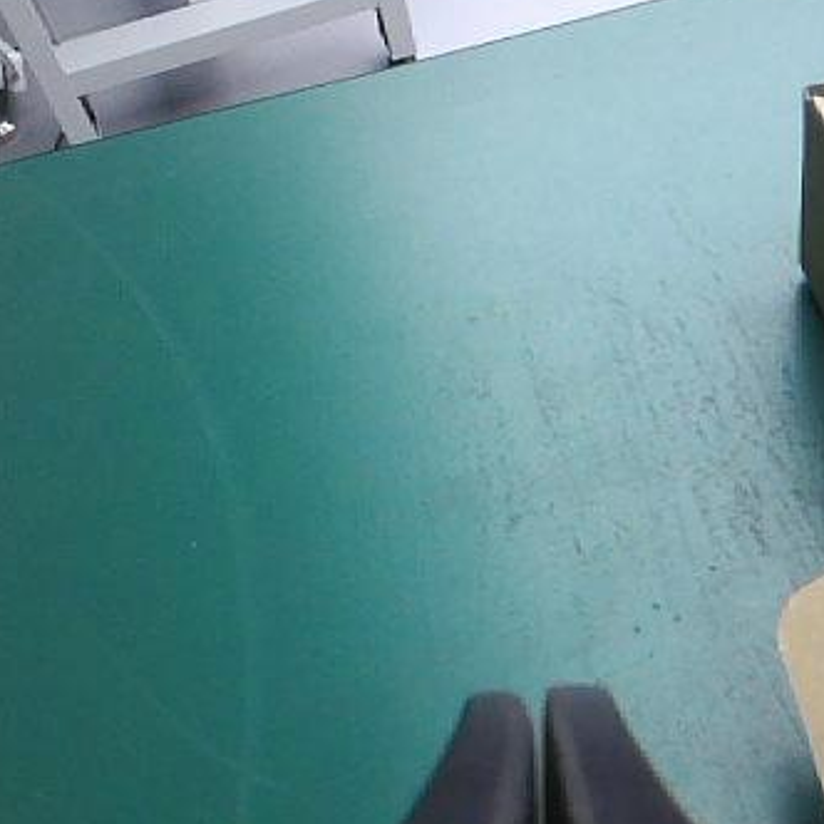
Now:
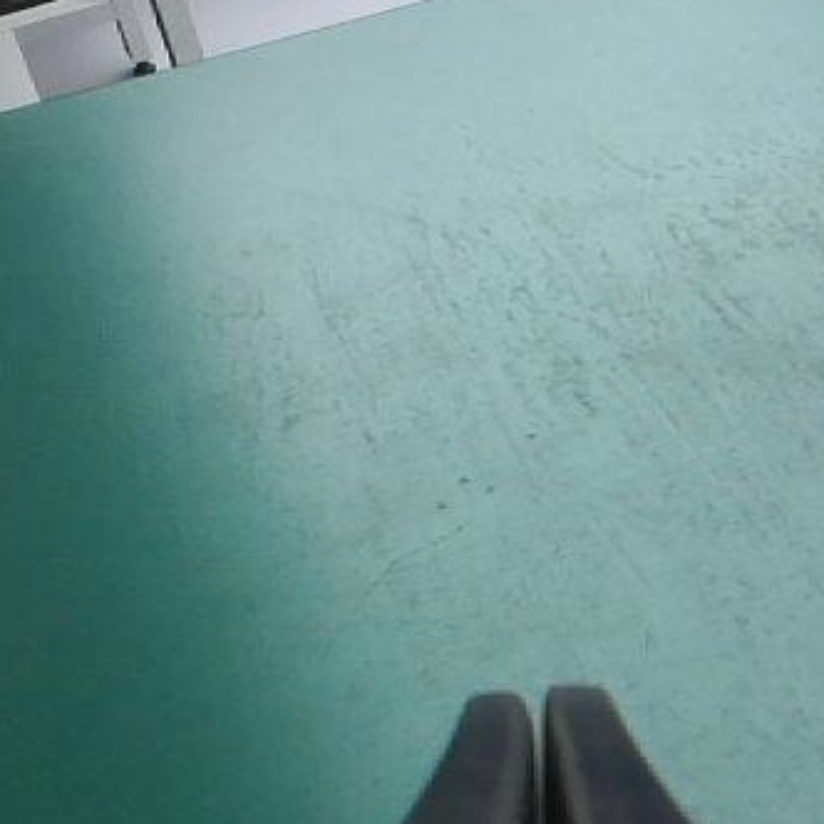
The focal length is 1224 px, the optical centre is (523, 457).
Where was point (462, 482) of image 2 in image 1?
[655, 607]
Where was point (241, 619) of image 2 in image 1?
hidden
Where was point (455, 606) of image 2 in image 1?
[646, 731]
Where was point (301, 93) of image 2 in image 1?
[516, 120]
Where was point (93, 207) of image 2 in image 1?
[335, 242]
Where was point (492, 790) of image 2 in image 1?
on the gripper
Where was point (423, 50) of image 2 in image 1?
[630, 78]
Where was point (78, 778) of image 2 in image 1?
out of view
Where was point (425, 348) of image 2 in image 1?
[626, 456]
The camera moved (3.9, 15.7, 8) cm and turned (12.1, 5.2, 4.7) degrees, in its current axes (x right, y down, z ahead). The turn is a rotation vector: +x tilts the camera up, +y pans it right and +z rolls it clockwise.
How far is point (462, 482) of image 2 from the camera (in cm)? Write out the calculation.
In image 1: (655, 607)
Lens distortion: small
Without the rotation = (655, 607) rotated by (-12.1, -5.2, -4.7) degrees = (570, 871)
Shift in y = 871 - 482 = 389 px
Pixels from centre = 871 - 457 = 414 px
Depth = (focal length * move down - pixels from centre * move ahead) / shift = (1224 * 15.7 - 414 * 8) / 389 = (19216.8 - 3312) / 389 = 15904.8 / 389 = 40.9 cm
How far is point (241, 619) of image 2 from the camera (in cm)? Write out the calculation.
In image 1: hidden, so can't triangulate
Depth by eye ≈ 37.5 cm
